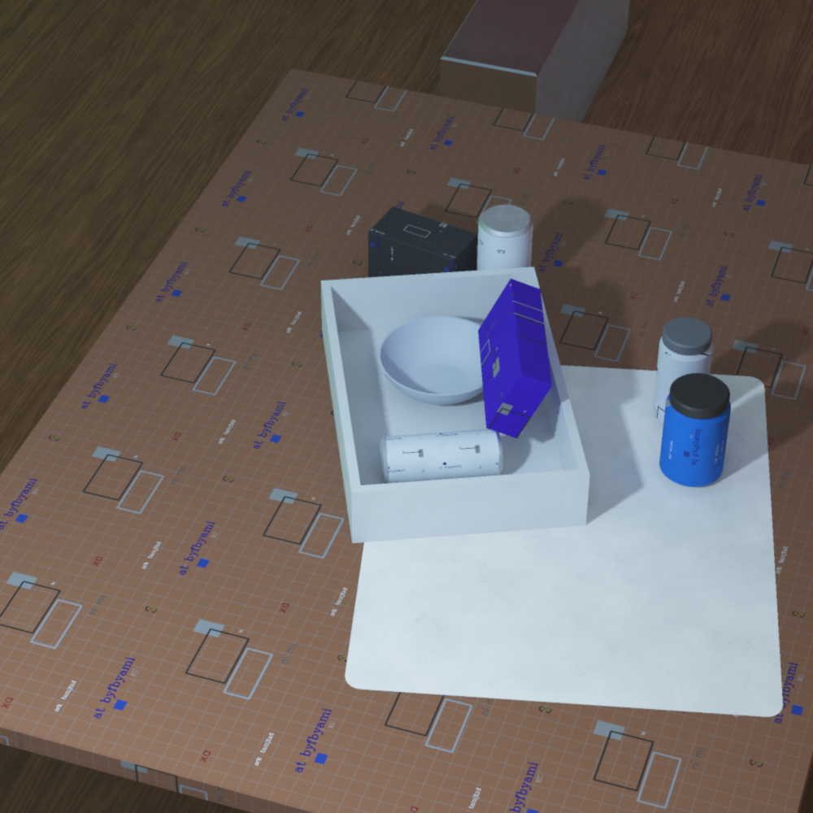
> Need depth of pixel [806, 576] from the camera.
The range from the camera to pixel [806, 576] is 2.39m.
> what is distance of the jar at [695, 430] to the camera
The depth of the jar at [695, 430] is 2.44m.
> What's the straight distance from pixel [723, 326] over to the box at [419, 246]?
From pixel [723, 326] to the box at [419, 246] it is 0.39m.
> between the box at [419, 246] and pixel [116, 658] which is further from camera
Seen from the camera, of the box at [419, 246] and pixel [116, 658] the further one is the box at [419, 246].
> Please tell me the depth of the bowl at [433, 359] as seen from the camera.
The image puts the bowl at [433, 359] at a depth of 2.66m.
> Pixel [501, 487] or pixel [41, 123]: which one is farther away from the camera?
Of the pair pixel [501, 487] and pixel [41, 123], the one farther out is pixel [41, 123].
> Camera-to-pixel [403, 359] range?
In this image, the depth of pixel [403, 359] is roughly 2.64m.
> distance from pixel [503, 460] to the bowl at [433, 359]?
The 3D distance between pixel [503, 460] and the bowl at [433, 359] comes to 0.19m.
